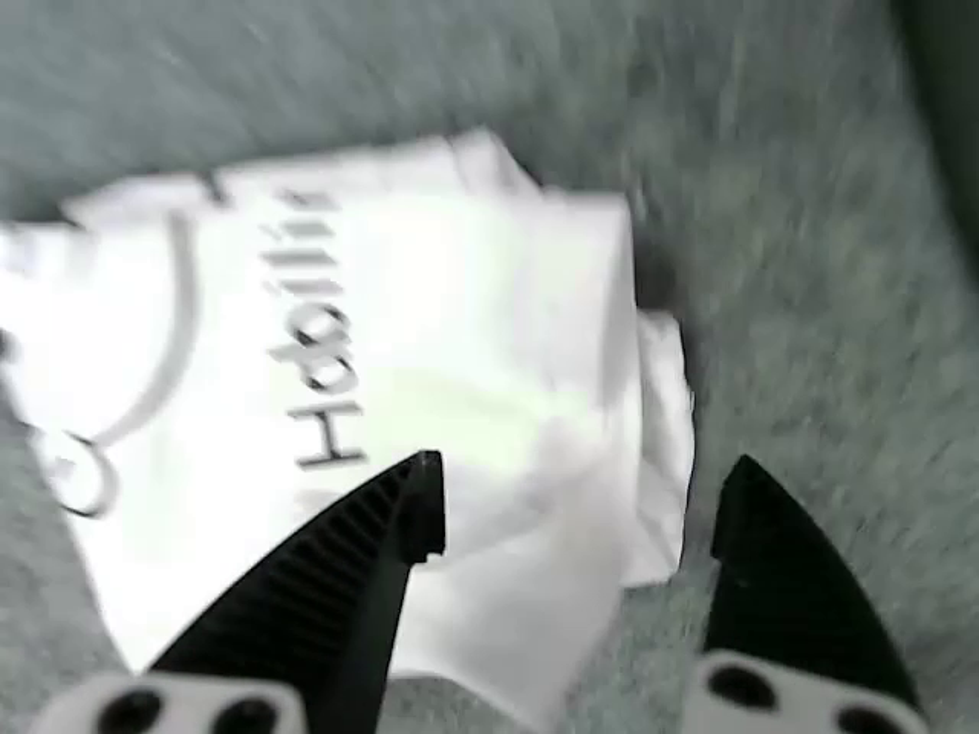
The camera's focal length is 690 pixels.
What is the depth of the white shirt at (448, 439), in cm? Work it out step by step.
True size ≈ 18.6 cm
Opposite edges: (53, 492), (692, 407)
Apparent size = √((692 - 53)² + (492 - 407)²) = 645 px
Depth = focal length · true size / apparent size = 690 · 18.6 / 645 = 19.9 cm
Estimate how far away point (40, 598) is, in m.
0.214
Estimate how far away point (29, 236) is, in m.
0.178
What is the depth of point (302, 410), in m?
0.196
